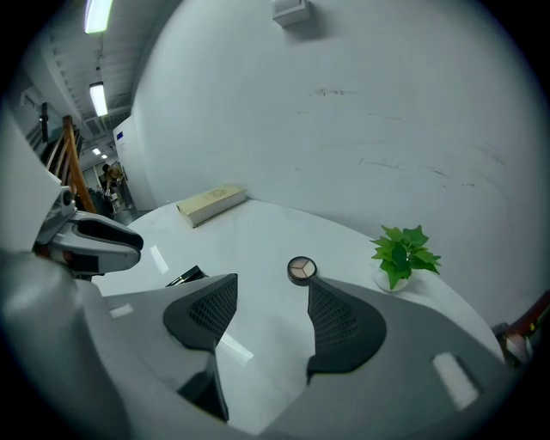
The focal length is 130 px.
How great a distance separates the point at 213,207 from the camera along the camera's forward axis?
385 mm

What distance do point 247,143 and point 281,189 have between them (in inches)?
7.50

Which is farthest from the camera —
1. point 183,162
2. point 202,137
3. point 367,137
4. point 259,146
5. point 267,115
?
point 183,162

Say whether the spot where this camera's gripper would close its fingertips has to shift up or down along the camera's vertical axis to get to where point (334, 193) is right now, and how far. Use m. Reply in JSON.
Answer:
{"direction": "up", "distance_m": 0.108}

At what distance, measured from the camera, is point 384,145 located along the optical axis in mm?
208

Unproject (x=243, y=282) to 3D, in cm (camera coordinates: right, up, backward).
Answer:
(-5.4, -11.5, -20.4)

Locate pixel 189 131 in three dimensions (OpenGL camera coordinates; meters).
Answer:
(-0.437, 0.428, -0.524)

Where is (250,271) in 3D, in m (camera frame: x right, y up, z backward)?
(-0.045, -0.103, -0.222)

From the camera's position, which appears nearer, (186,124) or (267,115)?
(267,115)

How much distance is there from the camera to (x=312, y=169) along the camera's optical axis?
0.322m

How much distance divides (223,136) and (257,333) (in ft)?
1.861

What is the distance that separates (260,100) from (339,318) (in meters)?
0.454

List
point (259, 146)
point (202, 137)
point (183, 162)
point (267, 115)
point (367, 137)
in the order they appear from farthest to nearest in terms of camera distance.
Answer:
point (183, 162) > point (202, 137) > point (259, 146) > point (267, 115) > point (367, 137)

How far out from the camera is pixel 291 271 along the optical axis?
20.1 centimetres

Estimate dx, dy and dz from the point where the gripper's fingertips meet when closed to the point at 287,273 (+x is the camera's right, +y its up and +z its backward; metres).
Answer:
(0.028, -0.046, -0.102)

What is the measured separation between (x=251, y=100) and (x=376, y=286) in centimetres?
53.7

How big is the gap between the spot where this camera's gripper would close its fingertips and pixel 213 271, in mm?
170

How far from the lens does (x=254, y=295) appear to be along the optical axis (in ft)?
0.605

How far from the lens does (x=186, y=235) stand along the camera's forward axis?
0.320m

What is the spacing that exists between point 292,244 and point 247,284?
0.126 metres

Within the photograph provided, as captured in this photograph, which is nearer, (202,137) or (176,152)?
(202,137)

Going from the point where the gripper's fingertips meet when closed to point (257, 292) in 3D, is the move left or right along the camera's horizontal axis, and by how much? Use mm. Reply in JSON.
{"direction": "left", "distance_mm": 21}

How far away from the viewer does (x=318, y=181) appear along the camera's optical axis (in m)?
0.329

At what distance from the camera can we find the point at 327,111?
23.6cm

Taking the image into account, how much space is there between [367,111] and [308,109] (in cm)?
13.2

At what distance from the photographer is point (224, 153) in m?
0.466
